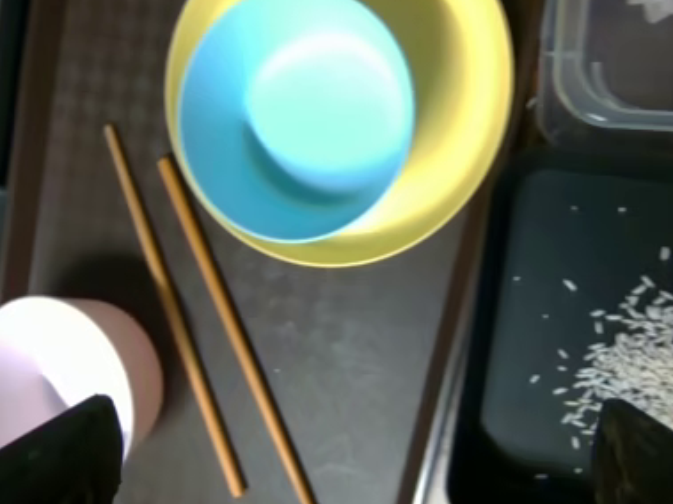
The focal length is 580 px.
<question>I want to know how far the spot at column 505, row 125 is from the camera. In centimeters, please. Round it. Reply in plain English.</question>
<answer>The estimated depth of the spot at column 505, row 125 from the camera is 27cm.</answer>
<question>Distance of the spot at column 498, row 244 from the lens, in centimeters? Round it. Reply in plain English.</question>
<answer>The spot at column 498, row 244 is at a depth of 29cm.</answer>
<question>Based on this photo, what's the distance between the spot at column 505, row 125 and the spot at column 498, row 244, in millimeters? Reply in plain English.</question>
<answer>From the spot at column 505, row 125 to the spot at column 498, row 244 it is 59mm.</answer>
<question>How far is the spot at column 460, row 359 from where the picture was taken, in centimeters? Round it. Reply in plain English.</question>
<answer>The camera is separated from the spot at column 460, row 359 by 30cm.</answer>
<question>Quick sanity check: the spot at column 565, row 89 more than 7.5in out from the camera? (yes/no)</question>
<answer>yes</answer>
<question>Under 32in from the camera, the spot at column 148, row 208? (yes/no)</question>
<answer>yes</answer>
